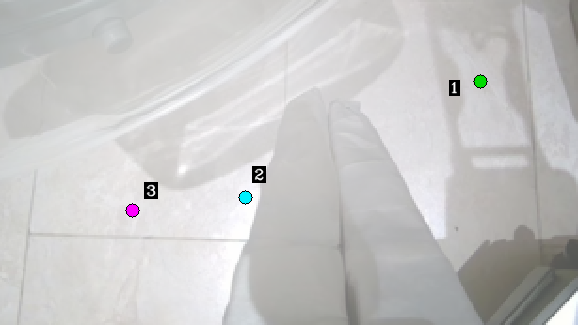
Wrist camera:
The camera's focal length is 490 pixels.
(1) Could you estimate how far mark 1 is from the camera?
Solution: 66.1 cm
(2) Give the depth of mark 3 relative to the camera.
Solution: 63.3 cm
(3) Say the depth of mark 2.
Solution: 64.1 cm
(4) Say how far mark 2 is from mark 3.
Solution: 14.9 cm
